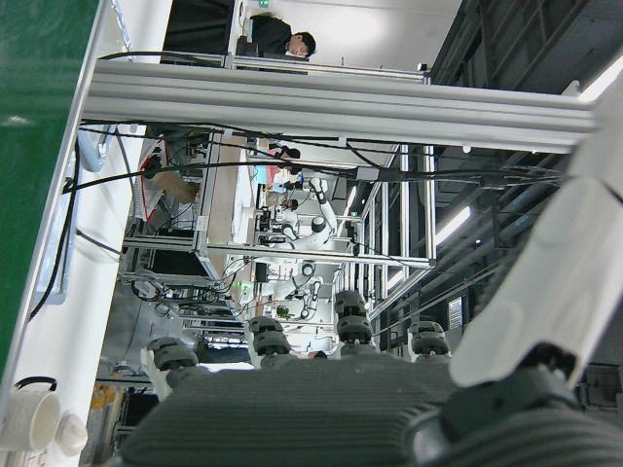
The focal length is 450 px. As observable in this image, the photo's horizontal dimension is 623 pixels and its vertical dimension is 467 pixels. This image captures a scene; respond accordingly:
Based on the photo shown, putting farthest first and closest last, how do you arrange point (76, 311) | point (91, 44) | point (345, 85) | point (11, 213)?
point (76, 311) → point (345, 85) → point (91, 44) → point (11, 213)

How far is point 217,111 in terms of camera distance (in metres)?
0.50

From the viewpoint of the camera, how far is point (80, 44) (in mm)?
341

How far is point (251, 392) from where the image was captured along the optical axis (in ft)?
0.35

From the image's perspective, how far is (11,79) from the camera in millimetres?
268

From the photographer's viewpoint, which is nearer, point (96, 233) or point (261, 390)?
point (261, 390)

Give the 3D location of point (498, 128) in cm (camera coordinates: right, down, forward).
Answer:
(21.2, -12.3, 51.4)

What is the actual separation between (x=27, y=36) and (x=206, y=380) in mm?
283

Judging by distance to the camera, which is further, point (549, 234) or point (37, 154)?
point (37, 154)

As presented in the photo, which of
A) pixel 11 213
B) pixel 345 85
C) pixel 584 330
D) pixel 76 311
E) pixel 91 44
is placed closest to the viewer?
pixel 584 330

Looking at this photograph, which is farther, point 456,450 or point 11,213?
point 11,213

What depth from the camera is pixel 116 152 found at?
1.08 m

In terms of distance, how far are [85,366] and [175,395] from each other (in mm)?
1026

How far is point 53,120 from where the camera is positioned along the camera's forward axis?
0.31 meters

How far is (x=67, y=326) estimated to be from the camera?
35.25 inches

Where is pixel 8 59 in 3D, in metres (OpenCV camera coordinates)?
(-0.181, -0.105, 0.267)

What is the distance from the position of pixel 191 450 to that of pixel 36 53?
0.30 m

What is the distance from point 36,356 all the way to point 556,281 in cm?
89.9

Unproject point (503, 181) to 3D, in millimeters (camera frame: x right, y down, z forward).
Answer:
(232, -67, 548)

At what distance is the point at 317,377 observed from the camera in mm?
116

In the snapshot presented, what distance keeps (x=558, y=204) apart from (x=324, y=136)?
434mm

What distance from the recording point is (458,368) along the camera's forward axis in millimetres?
105

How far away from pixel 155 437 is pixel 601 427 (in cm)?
8.9
